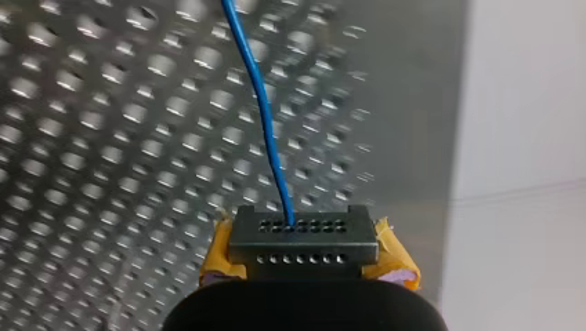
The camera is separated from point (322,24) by 7 inches.
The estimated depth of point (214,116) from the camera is 8 inches.
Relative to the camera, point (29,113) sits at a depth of 7 inches.
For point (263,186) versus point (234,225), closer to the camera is point (234,225).
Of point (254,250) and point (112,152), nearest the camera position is point (254,250).
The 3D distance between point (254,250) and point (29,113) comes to 6 inches.
